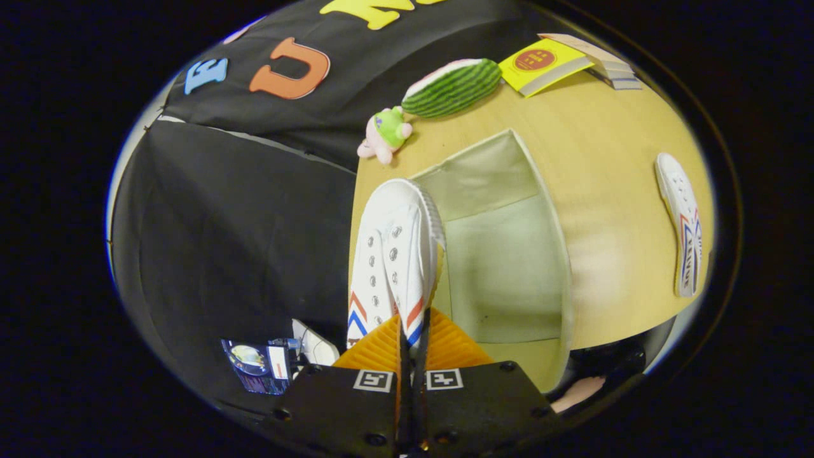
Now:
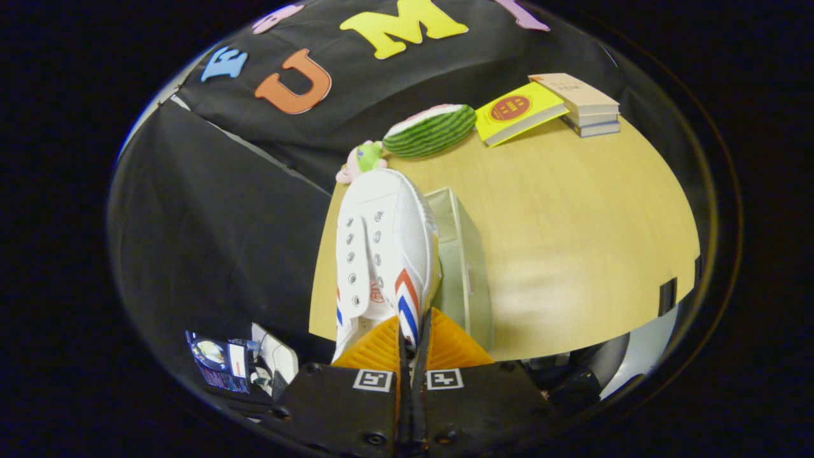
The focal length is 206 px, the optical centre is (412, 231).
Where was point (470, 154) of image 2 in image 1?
[506, 106]
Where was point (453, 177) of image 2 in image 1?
[494, 132]
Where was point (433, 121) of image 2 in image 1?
[455, 75]
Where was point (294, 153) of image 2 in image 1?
[307, 137]
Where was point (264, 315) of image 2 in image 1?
[303, 310]
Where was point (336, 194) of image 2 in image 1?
[360, 172]
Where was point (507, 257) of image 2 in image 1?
[578, 220]
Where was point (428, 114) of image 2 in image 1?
[448, 69]
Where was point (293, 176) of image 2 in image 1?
[312, 161]
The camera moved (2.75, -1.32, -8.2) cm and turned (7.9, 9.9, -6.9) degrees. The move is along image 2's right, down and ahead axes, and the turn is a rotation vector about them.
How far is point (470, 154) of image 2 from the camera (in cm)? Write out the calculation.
Same point in image 1: (506, 106)
Lens distortion: too large to triangulate
Depth ≈ 52.6 cm
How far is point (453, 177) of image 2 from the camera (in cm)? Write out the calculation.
Same point in image 1: (494, 132)
Lens distortion: too large to triangulate
Depth ≈ 51.6 cm
